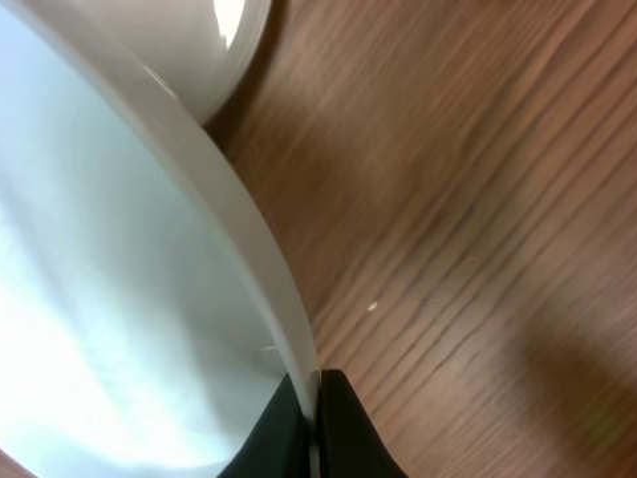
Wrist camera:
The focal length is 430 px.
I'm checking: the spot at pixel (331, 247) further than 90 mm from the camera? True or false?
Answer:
true
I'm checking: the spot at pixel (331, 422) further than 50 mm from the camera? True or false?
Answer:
true
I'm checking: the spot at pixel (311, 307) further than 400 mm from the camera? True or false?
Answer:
false
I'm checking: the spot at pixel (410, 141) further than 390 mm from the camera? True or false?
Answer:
false
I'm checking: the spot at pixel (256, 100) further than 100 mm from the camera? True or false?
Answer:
true
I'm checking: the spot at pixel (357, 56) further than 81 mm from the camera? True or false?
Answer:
true
